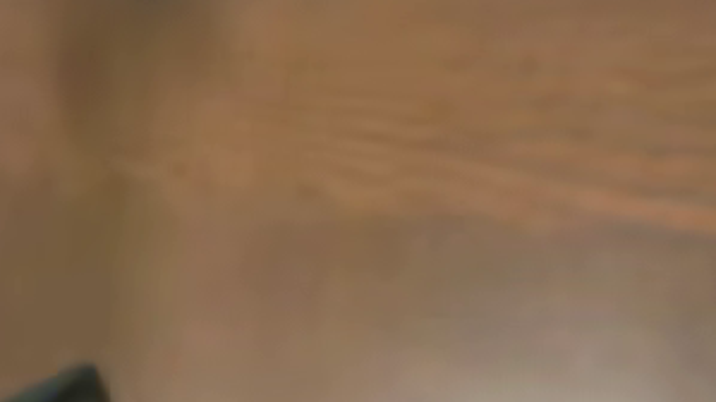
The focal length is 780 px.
Query: Please tell me the depth of the spot at pixel (298, 372) as seen from the camera. In inches, please. Digits only.
Result: 20.4
Query: How far is the spot at pixel (214, 230) from me, looking through this camera? In inches, please. Digits only.
Result: 22.5
Query: Calculate the distance from the spot at pixel (298, 372) to the spot at pixel (15, 230). In inches, please. Digits only.
Result: 11.4
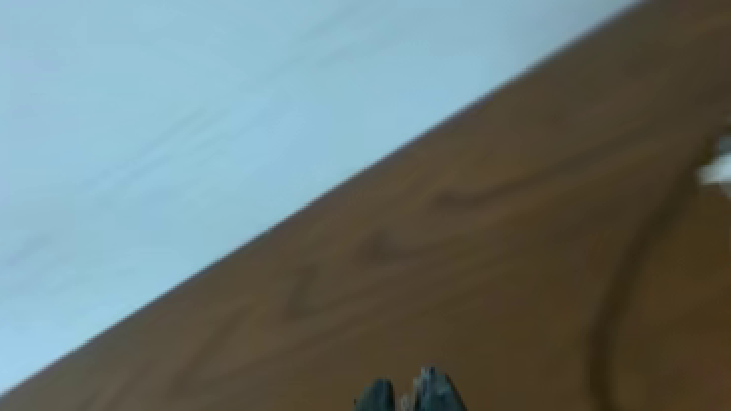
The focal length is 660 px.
Query: Please tell me the depth of the spot at pixel (19, 198) as seen from the camera. In inches, please. Digits only.
Result: 21.0
Query: How far is the spot at pixel (73, 51) from me, looking through this camera? In inches, please. Digits only.
Result: 17.4
Query: Calculate the distance from the spot at pixel (437, 313) to the spot at pixel (433, 371). In inches, please. Digits only.
Result: 2.1
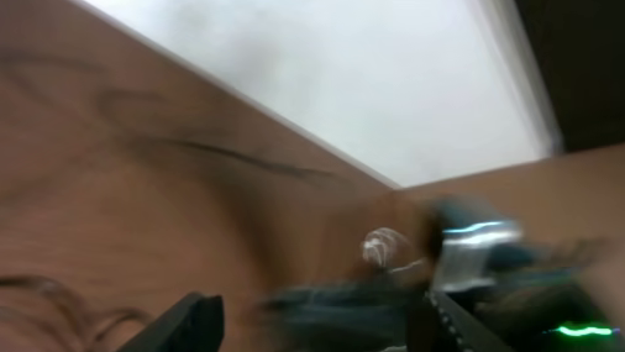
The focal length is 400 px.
Query: Please tell me the depth of the spot at pixel (322, 245) as seen from the camera. In inches, please. Digits only.
Result: 28.9
Query: How far is the spot at pixel (446, 177) from me, looking through this camera? In inches, please. Digits only.
Result: 39.2
Query: Calculate the distance from the spot at pixel (232, 320) to the spot at pixel (322, 245). In inches, please. Digits only.
Result: 9.8
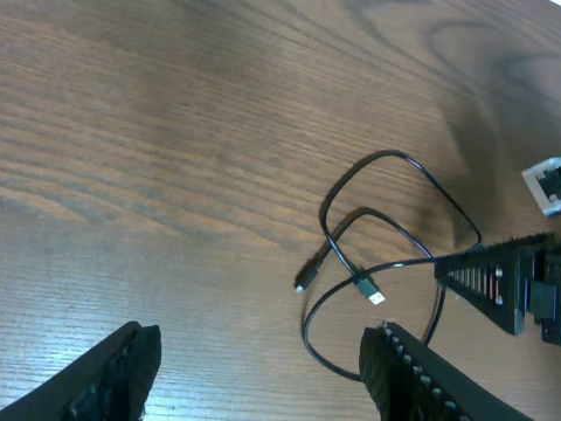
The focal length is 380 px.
Query: Please tell me the depth of the spot at pixel (355, 146) as seen from the camera. In inches, please. Digits only.
Result: 14.7
Query: How far is the spot at pixel (383, 366) from me, looking through this camera? In inches, please. Digits only.
Result: 3.7
Query: Calculate the distance from the spot at pixel (383, 366) to the spot at pixel (333, 149). In inches, please. Digits only.
Result: 11.4
